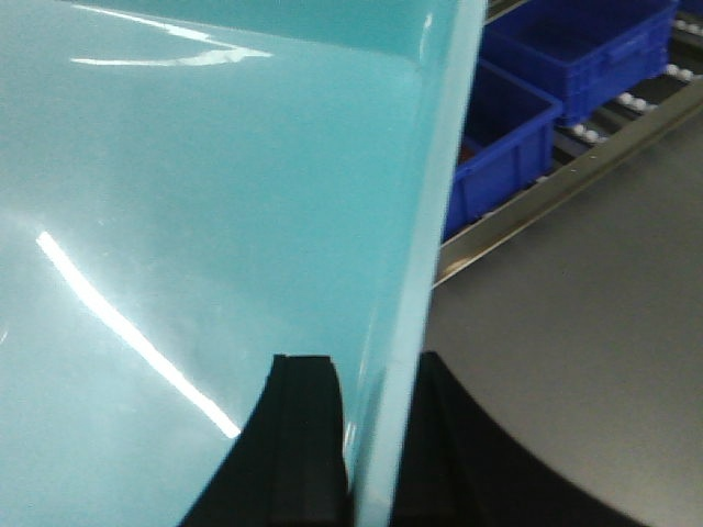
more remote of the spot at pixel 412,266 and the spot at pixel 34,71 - The spot at pixel 34,71.
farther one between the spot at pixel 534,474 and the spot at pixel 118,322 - The spot at pixel 118,322.
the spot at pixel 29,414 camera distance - 0.166 m.
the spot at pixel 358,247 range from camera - 0.182 m.
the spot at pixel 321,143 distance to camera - 0.192 m.
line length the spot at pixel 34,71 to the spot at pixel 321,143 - 0.106 m.
